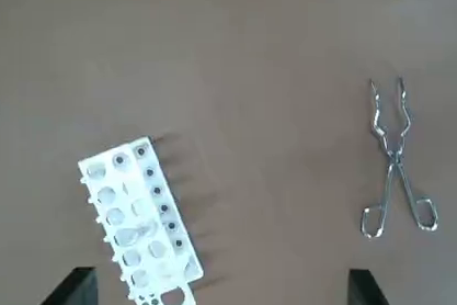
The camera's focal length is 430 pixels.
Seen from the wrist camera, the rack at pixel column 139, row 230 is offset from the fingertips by 133 millimeters left.
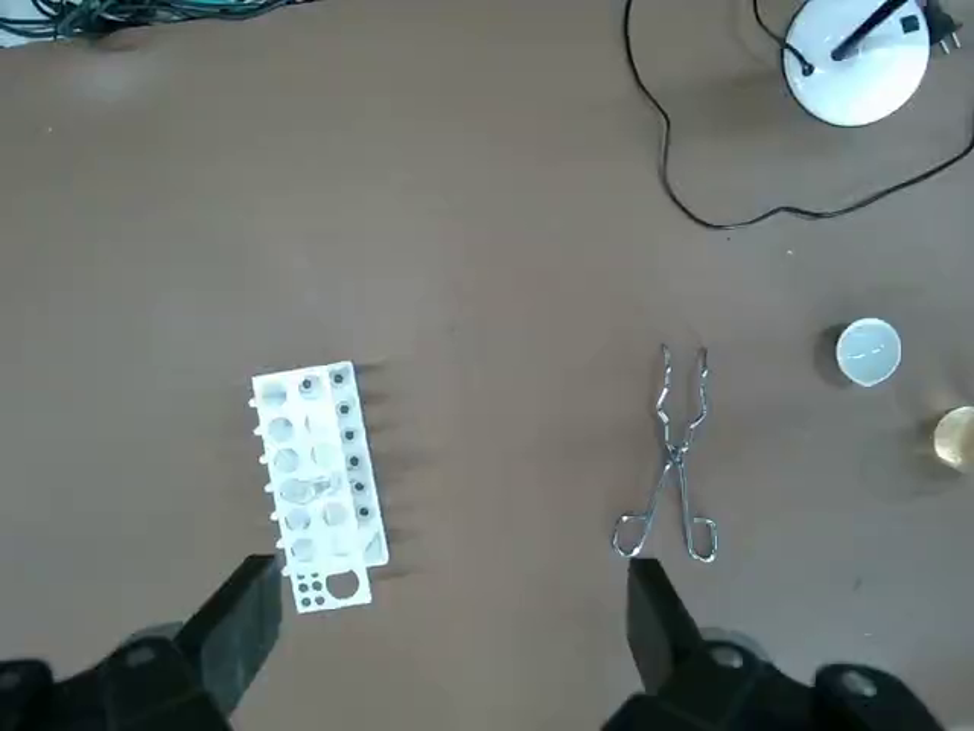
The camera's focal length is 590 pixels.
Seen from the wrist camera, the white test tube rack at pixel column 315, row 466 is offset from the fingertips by 156 millimeters left.
